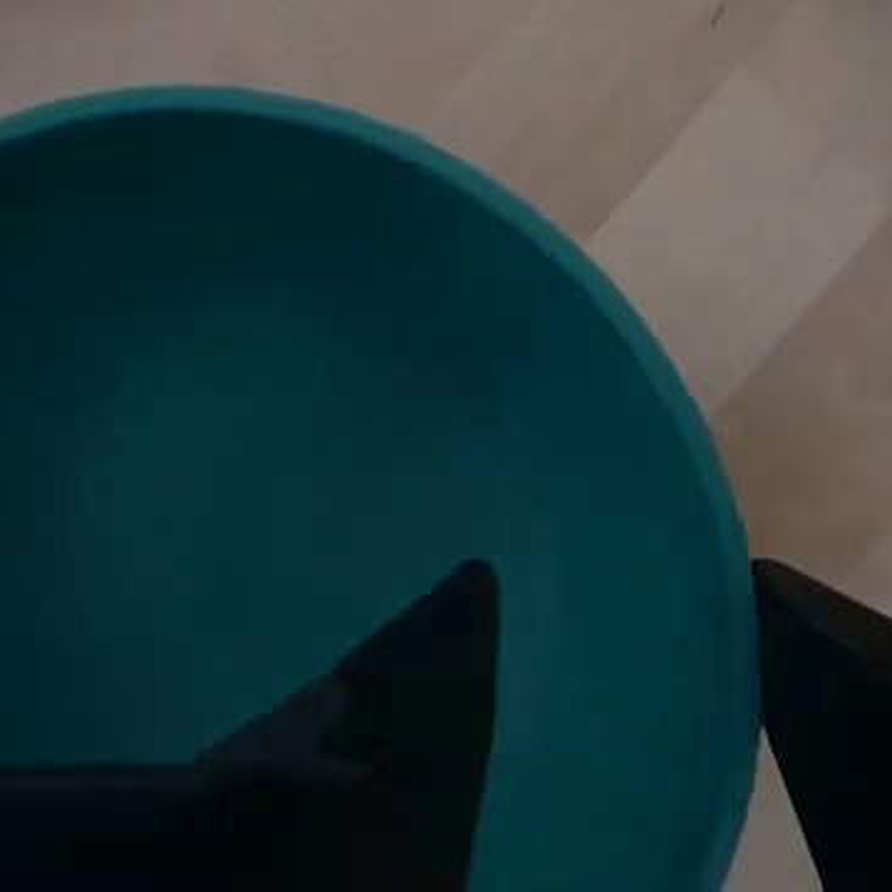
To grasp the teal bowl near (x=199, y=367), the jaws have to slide left.
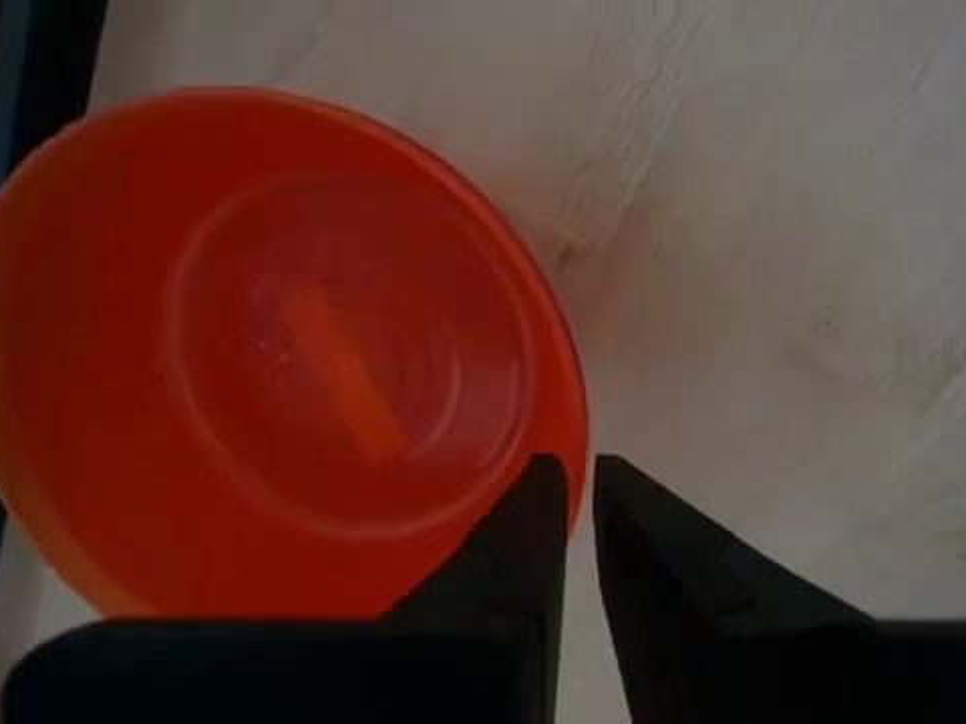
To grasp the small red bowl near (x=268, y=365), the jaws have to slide left.
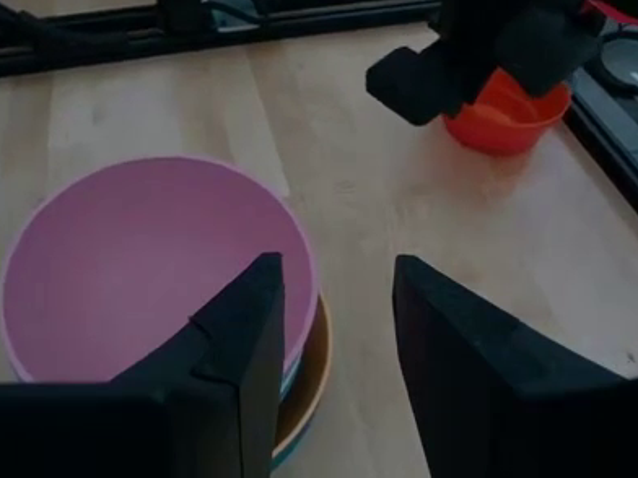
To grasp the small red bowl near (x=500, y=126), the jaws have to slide right.
